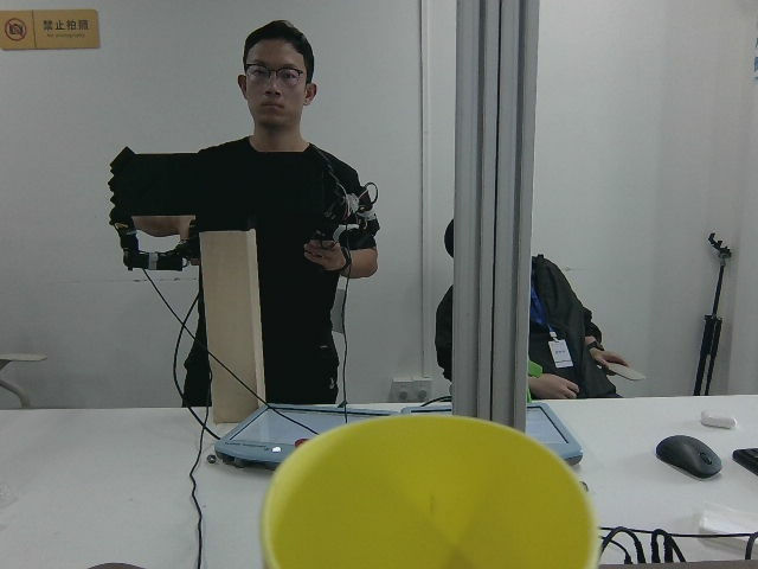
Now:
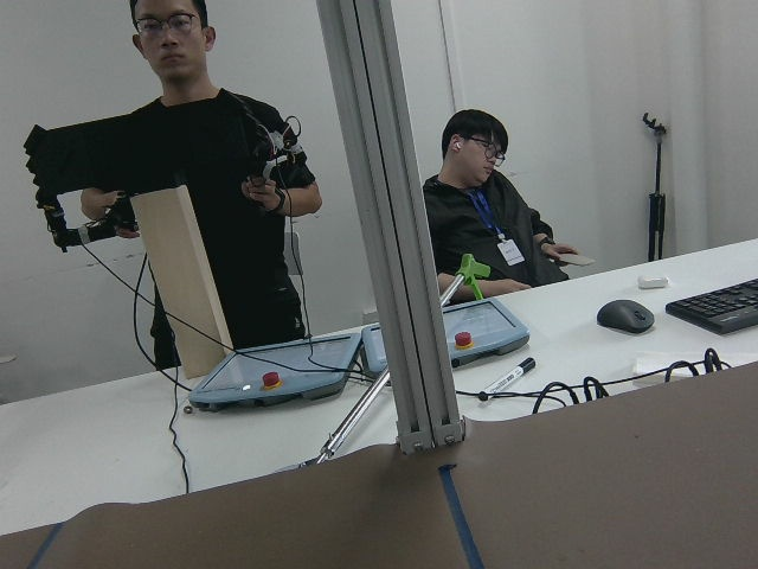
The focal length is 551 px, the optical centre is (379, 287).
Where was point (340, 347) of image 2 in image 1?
[377, 425]
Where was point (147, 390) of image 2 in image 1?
[173, 427]
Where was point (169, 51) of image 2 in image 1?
[271, 99]
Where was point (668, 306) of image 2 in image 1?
[736, 453]
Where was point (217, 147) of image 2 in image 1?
[296, 200]
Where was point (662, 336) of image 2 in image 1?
[730, 487]
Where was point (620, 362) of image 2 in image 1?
[682, 509]
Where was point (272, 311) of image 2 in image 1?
[310, 366]
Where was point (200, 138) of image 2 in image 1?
[282, 188]
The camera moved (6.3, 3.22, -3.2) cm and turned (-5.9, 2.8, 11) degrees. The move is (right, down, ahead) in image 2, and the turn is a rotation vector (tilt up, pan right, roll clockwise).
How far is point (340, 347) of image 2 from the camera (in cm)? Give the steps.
In image 1: (377, 425)
Lens distortion: small
Corrected for the turn = (377, 425) rotated by (5.9, -2.8, -11) degrees = (371, 367)
Disparity in x = 371 − 340 = 31 px
Pixels from centre = 371 − 379 = -8 px
Depth = (focal length × move right − pixels from centre × move ahead) / disparity = (551 × 6.3 − (-8) × (-3.2)) / 31 = (3471.3 − 25.6) / 31 = 3445.7 / 31 = 111.2 cm
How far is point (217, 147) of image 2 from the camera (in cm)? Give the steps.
In image 1: (296, 200)
Lens distortion: small
Corrected for the turn = (296, 200) rotated by (5.9, -2.8, -11) degrees = (245, 161)
Disparity in x = 245 − 217 = 28 px
Pixels from centre = 245 − 379 = -134 px
Depth = (focal length × move right − pixels from centre × move ahead) / disparity = (551 × 6.3 − (-134) × (-3.2)) / 28 = (3471.3 − 428.8) / 28 = 3042.5 / 28 = 108.7 cm
